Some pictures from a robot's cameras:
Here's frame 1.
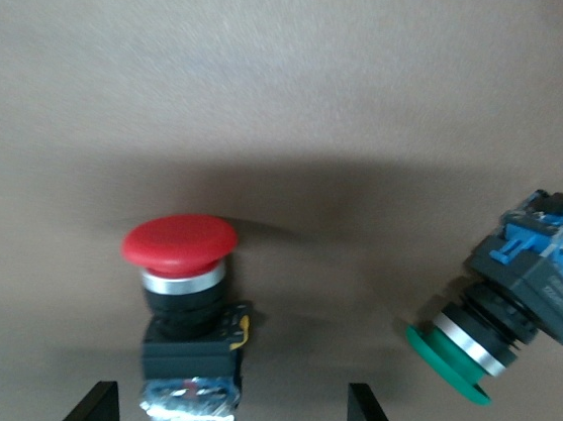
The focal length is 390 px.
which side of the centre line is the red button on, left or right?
Left
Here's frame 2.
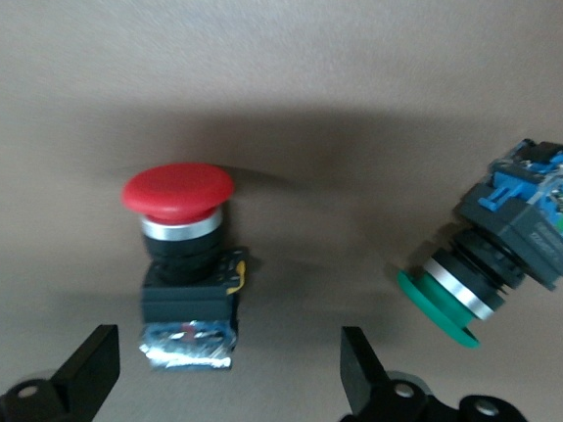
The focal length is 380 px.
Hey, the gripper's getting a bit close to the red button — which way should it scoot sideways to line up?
Left
